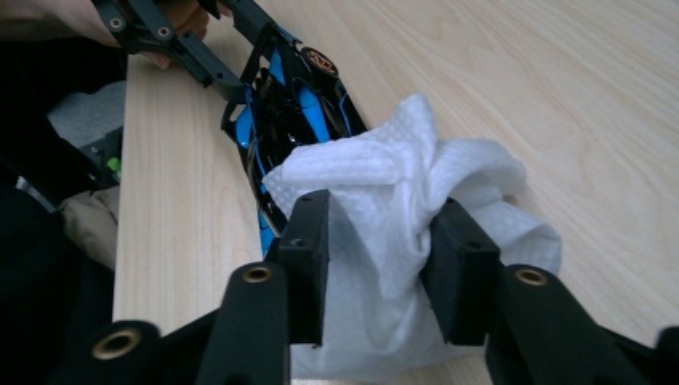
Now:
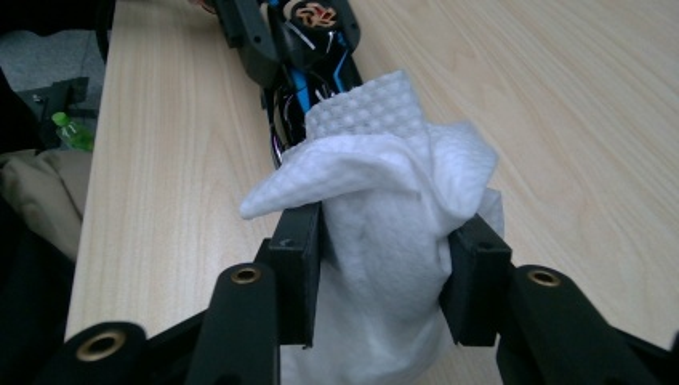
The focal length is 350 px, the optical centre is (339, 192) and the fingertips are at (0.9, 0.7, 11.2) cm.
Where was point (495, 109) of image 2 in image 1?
[484, 68]
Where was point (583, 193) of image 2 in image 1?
[584, 133]
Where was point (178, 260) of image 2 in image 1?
[197, 262]
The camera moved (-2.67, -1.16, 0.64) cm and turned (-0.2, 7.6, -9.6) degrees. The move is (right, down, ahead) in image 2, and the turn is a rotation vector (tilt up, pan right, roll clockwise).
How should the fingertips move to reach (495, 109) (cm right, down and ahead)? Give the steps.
Same point in image 1: (484, 68)
Lens distortion: small
With the camera's turn undone = (484, 68) rotated by (0.2, -7.6, 9.6) degrees = (450, 94)
Disparity in x = 450 − 495 = -45 px
Pixels from centre = 450 − 339 = 111 px
Depth = (focal length × move right − pixels from centre × move ahead) ÷ disparity = (350 × (-2.67) − 111 × 0.64) ÷ (-45) = (-934.5 − 71.04) ÷ (-45) = -1005.54 ÷ (-45) = 22.3 cm
Right of the camera = (x − centre x) × depth ÷ focal length = (495 − 339) × 22.3 ÷ 350 = 9.9 cm
Down from the camera = (y − centre y) × depth ÷ focal length = (109 − 192) × 22.3 ÷ 350 = -5.3 cm
From the fingertips = (right, down, depth) − fingertips = (9.9, -5.3, 22.3) − (0.9, 0.7, 11.2) = (9.0, -6.0, 11.1) cm
Between the fingers? no
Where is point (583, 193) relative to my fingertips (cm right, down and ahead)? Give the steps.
Same point in image 1: (584, 133)
Lens distortion: small
With the camera's turn undone = (584, 133) rotated by (0.2, -7.6, 9.6) degrees = (526, 171)
Disparity in x = 526 − 583 = -57 px
Pixels from centre = 526 − 339 = 187 px
Depth = (focal length × move right − pixels from centre × move ahead) ÷ disparity = (350 × (-2.67) − 187 × 0.64) ÷ (-57) = (-934.5 − 119.68) ÷ (-57) = -1054.18 ÷ (-57) = 18.5 cm
Right of the camera ≈ 13.1 cm
Down from the camera ≈ 0.1 cm
From the fingertips = (right, down, depth) − fingertips = (13.1, 0.1, 18.5) − (0.9, 0.7, 11.2) = (12.2, -0.6, 7.3) cm
Between the fingers? no
